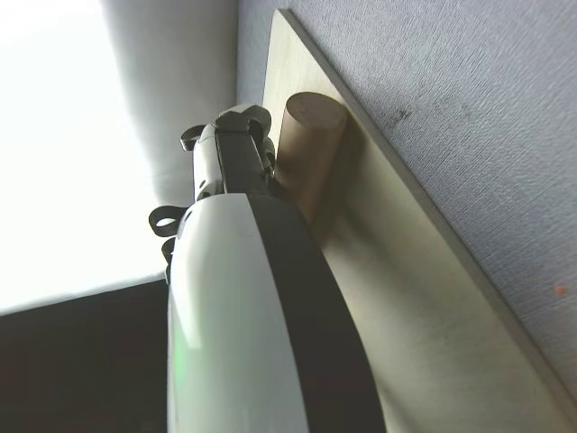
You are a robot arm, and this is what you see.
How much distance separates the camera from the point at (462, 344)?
9.6 cm
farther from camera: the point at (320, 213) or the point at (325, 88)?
The point at (320, 213)
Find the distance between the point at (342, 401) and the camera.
5.1 cm
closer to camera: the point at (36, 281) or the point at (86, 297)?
The point at (36, 281)
